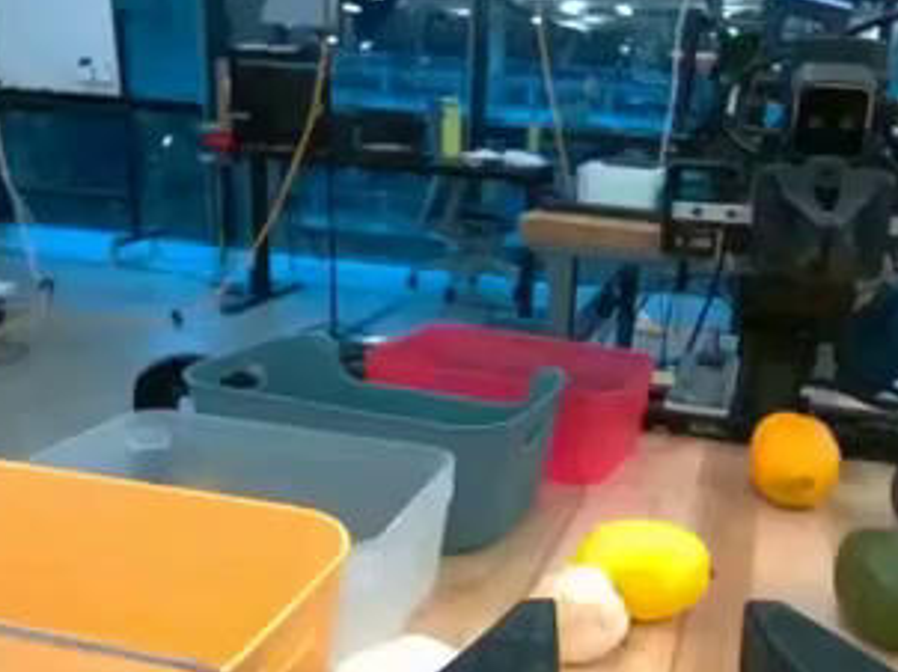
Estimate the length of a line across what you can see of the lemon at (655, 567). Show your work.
True span ~ 5.5 cm
Edges: (610, 525), (692, 603)
Span in the image = sqrt((692 - 610)**2 + (603 - 525)**2) = 113 px
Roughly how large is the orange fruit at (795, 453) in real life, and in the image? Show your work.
True span ~ 6.1 cm
Edges: (795, 414), (795, 506)
Span in the image = 506 - 414 = 92 px
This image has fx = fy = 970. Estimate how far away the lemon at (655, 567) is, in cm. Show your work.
Depth = focal length * true span / span in the image = 970 * 5.5 / 113 = 47.2 cm
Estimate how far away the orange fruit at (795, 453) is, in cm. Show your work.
Depth = focal length * true span / span in the image = 970 * 6.1 / 92 = 64.3 cm
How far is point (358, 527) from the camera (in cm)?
52.1
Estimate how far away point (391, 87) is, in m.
4.283
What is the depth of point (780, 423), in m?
0.640
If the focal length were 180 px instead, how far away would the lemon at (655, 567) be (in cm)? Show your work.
Depth = focal length * true span / span in the image = 180 * 5.5 / 113 = 8.8 cm
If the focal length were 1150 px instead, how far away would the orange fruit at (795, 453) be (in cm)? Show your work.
Depth = focal length * true span / span in the image = 1150 * 6.1 / 92 = 76.2 cm
